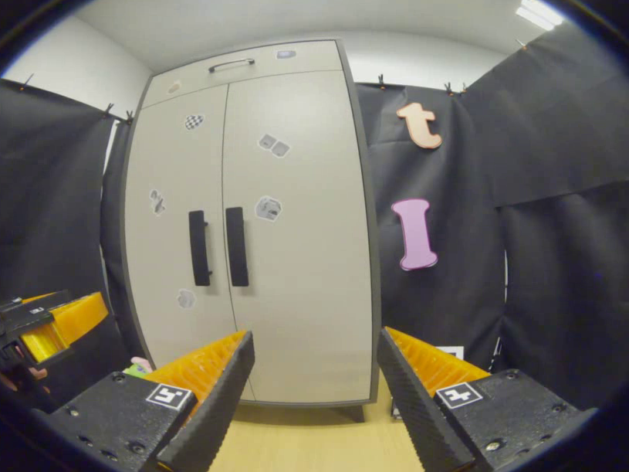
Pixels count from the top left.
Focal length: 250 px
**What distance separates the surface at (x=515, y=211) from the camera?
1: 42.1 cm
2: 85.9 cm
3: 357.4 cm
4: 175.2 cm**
2

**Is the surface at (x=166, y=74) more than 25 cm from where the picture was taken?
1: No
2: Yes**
2

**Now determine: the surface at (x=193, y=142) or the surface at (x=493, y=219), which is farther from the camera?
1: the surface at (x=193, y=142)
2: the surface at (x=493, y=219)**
2

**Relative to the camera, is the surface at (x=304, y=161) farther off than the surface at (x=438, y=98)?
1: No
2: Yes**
1

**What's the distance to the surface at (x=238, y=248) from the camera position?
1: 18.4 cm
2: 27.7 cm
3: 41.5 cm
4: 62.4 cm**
3

